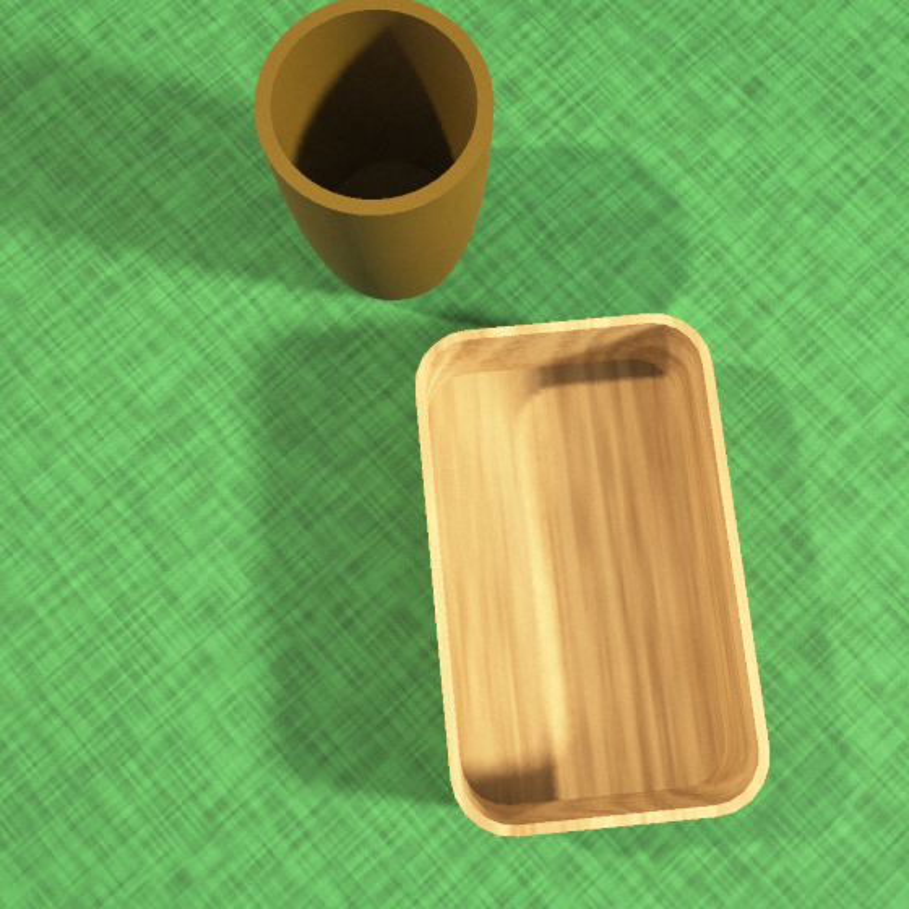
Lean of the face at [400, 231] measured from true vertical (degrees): 1
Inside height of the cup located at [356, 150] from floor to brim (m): 0.063
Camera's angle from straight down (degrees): 11
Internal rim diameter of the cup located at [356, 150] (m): 0.045
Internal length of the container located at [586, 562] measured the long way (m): 0.112
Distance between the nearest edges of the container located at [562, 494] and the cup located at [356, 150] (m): 0.019
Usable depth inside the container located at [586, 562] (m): 0.031
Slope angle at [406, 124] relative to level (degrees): 84
